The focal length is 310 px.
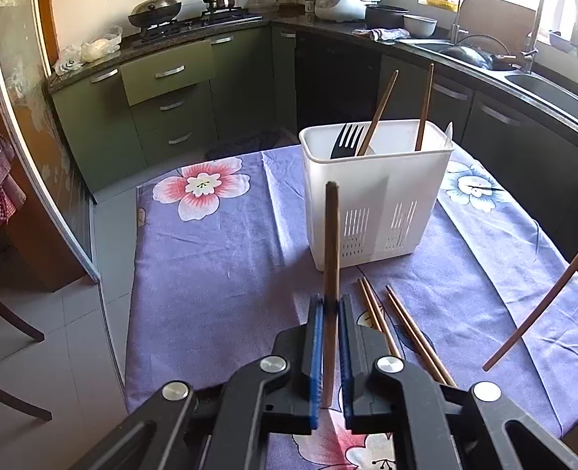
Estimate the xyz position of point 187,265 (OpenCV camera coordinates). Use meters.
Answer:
(-0.130, 0.039, 0.383)

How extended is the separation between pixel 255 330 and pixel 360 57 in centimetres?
111.3

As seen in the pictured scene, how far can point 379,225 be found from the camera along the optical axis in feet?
1.032

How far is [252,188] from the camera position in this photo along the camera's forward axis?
48.0 centimetres

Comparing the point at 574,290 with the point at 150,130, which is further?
the point at 150,130

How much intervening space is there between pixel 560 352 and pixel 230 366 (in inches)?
14.96

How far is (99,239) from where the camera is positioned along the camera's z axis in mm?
1455

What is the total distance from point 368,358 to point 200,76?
165.4 centimetres

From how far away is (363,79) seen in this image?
1096 mm

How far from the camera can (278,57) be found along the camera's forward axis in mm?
1574

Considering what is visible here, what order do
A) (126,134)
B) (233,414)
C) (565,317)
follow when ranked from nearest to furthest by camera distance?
(233,414) → (565,317) → (126,134)

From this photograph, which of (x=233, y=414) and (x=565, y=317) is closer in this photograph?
(x=233, y=414)

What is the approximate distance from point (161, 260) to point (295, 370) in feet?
1.159

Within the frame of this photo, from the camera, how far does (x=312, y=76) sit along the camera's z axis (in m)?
1.384

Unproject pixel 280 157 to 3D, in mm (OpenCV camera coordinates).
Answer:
(-16, -135, 535)

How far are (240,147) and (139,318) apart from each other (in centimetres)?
170.9

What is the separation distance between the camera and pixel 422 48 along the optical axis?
0.890 metres

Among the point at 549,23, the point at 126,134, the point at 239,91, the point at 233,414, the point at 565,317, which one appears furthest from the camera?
the point at 239,91

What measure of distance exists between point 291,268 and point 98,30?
81.79 inches

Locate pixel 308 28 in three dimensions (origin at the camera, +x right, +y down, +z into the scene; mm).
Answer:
(64, -959, 1216)

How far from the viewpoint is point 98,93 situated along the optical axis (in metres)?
1.246

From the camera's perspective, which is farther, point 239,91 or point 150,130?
point 239,91

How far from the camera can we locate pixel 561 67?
2.411 feet
